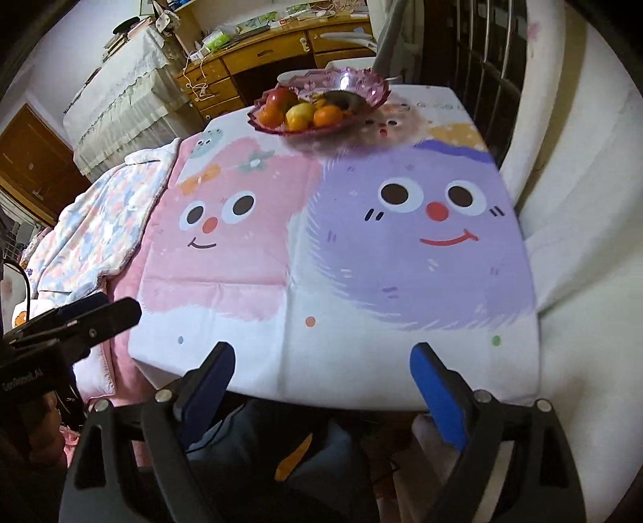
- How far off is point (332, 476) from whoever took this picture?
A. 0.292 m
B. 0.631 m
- A. 0.292 m
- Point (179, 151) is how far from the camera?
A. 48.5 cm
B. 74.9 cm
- B. 74.9 cm
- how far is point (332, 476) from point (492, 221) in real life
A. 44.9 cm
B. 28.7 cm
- A. 44.9 cm
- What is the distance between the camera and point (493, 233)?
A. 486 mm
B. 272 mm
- B. 272 mm
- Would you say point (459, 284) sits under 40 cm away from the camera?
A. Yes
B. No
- A. Yes
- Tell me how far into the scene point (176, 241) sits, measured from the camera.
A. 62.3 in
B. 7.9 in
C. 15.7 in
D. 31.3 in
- C. 15.7 in
